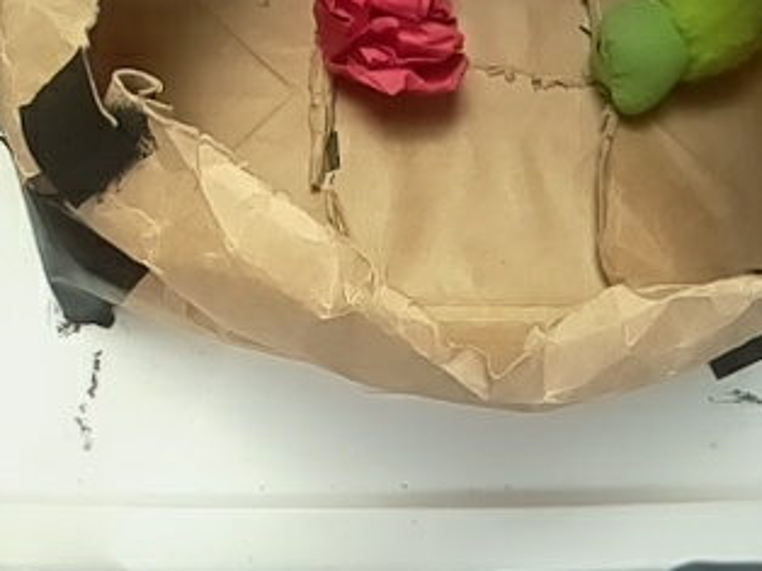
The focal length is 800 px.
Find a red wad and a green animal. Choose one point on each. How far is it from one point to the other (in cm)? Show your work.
Red wad: at (391, 18), depth ≈ 26.3 cm
Green animal: at (687, 13), depth ≈ 26.7 cm
Difference in the image plane ≈ 10.2 cm
Depth difference = 26.7 - 26.3 = 0.4 cm
Straight-line distance = √(difference in the image plane² + depth difference²) = √(10.2² + 0.4²) = 10.2 cm
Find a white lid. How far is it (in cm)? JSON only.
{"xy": [374, 467], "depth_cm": 28.3}
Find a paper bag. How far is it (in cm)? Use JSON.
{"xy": [304, 283], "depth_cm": 17.3}
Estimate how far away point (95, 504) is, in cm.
28.4
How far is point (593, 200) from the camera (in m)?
0.294
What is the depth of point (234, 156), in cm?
29.9
